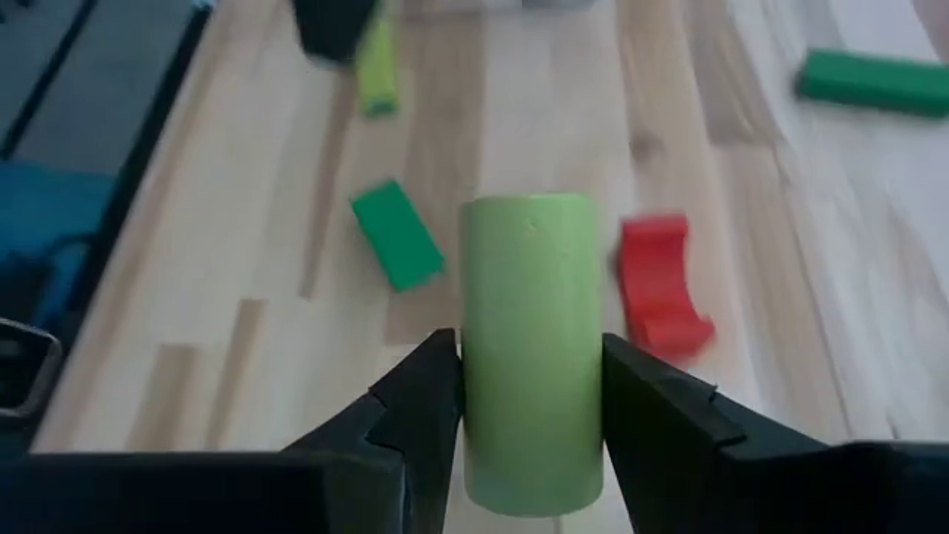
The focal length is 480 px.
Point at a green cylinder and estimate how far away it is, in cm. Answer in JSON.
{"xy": [531, 267], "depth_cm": 8.8}
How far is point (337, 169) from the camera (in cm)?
30.2
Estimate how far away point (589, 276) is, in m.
0.092
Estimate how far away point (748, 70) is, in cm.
28.8
